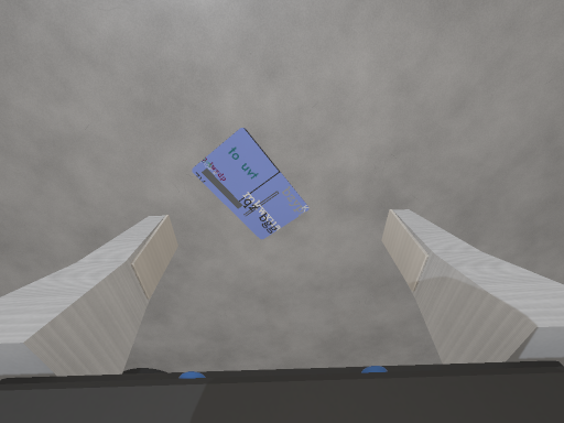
The card located at (250, 184) is at a depth of 191 mm.
The range from the camera to the spot at (559, 225) is 225 mm.
The estimated depth of the spot at (253, 18) from the camera is 139 mm.
Of the spot at (101, 34) and the spot at (232, 259), the one farther from the camera is the spot at (232, 259).
